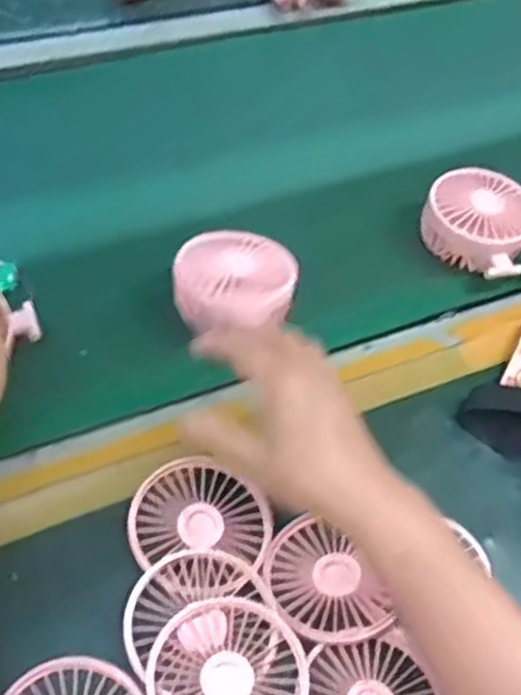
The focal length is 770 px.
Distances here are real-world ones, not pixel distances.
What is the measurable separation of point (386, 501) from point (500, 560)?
0.159 metres

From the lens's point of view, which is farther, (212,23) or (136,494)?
(212,23)

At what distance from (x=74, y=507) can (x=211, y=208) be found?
47.2 cm

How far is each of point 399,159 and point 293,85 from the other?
156mm

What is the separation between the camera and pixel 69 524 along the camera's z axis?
46.7 centimetres

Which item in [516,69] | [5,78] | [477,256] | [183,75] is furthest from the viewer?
[516,69]

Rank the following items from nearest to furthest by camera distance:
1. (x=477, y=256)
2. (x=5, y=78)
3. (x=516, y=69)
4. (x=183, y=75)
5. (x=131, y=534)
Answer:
1. (x=131, y=534)
2. (x=477, y=256)
3. (x=5, y=78)
4. (x=183, y=75)
5. (x=516, y=69)

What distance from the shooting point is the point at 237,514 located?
0.484 m

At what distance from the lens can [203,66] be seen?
2.703ft

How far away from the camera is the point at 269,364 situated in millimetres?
428

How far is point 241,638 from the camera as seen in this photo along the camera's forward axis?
0.426m

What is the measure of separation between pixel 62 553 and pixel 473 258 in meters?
0.403

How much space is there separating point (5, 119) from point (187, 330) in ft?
1.065

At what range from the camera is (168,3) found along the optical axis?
0.841m

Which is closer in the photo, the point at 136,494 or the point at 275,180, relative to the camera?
the point at 136,494

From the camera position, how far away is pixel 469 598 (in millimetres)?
376

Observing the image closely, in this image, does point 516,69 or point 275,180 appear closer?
point 275,180

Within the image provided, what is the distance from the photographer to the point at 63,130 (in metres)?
0.775

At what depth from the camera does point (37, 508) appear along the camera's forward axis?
0.462 m

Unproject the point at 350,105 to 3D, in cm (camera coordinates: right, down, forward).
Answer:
(9.7, -26.0, 90.2)

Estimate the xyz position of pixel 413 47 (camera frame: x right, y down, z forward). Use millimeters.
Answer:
(166, -325, 919)

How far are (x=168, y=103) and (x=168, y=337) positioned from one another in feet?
1.159

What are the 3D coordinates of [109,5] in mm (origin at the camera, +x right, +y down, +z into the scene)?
(-152, -334, 816)
